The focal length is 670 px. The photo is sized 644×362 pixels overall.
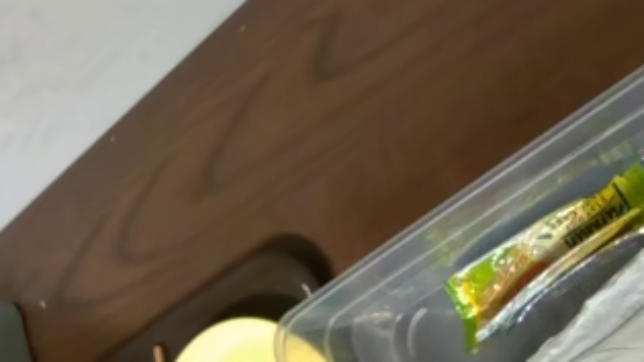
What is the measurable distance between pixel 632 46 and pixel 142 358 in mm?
438

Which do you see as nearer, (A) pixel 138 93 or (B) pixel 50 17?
(B) pixel 50 17

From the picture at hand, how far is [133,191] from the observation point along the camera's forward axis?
59.6cm

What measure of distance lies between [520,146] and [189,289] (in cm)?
29.0

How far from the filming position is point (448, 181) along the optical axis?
0.414 metres

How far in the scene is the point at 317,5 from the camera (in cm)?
49.6

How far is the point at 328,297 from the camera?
1.091ft

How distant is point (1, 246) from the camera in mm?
707

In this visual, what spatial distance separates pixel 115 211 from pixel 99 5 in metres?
0.186

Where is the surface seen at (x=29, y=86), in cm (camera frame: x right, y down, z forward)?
(-21.7, -7.1, 54.9)

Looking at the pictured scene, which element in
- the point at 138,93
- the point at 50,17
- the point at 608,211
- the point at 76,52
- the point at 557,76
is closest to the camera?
the point at 608,211

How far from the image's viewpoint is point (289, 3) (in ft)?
1.684

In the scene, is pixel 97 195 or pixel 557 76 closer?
pixel 557 76

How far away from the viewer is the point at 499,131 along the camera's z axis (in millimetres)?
396

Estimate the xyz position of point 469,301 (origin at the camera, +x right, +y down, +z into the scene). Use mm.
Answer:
(84, 69, 368)

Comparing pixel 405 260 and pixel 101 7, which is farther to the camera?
pixel 101 7

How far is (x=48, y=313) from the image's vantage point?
2.132ft

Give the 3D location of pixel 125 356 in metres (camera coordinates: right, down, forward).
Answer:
(-0.157, 0.145, 0.573)

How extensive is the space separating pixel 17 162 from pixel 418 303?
1.298 feet

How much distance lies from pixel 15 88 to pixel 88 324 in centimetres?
20.6

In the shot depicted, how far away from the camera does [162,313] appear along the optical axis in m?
0.558

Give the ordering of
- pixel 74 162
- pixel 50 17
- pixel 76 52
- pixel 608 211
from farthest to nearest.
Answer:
pixel 74 162
pixel 76 52
pixel 50 17
pixel 608 211

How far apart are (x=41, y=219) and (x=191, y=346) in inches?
9.75
